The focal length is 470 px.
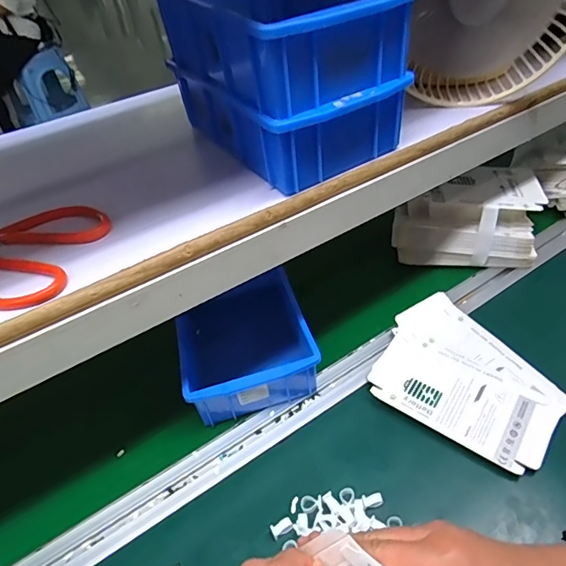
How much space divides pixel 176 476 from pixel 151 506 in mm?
32

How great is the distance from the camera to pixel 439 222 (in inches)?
23.39

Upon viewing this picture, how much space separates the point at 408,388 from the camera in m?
0.468

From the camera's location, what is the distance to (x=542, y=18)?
1.409ft

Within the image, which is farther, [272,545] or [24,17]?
[24,17]

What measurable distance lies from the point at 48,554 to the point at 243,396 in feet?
0.676

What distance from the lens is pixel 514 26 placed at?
1.543ft

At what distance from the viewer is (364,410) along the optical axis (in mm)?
463

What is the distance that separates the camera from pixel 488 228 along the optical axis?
565 millimetres

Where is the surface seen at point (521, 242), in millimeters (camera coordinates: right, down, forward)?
(296, -51, 564)

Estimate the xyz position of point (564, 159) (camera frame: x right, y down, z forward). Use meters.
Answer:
(0.390, -0.171, 0.623)

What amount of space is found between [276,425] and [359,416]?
8.5 cm

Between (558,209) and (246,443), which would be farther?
(558,209)

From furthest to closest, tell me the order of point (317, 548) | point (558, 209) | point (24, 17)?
point (24, 17) → point (558, 209) → point (317, 548)

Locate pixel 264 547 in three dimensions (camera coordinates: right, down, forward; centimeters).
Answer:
(-1.4, 21.8, 39.4)

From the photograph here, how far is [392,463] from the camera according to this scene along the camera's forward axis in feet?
1.387

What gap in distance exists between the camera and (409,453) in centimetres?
42.7

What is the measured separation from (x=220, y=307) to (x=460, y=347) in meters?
0.274

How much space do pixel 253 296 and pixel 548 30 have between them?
40.6 centimetres

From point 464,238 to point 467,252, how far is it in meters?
0.020

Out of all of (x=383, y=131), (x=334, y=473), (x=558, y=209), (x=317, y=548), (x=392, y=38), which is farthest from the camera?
(x=558, y=209)

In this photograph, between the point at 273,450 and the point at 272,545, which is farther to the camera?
the point at 273,450

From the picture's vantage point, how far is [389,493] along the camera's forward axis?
1.325 feet
